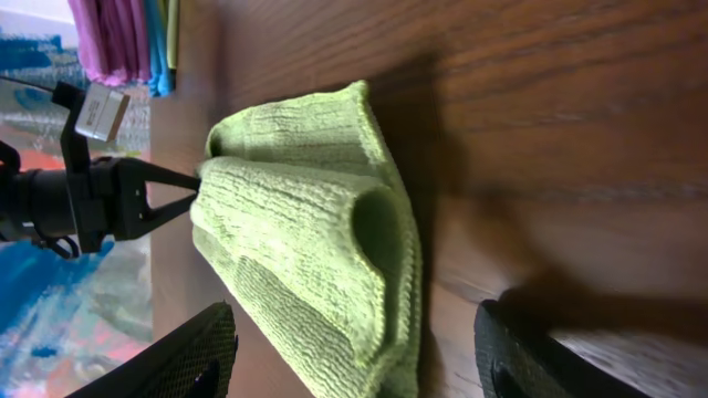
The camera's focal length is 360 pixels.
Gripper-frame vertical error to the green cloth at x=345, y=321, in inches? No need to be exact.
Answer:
1 down
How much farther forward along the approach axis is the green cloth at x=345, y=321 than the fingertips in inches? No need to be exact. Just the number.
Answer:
1
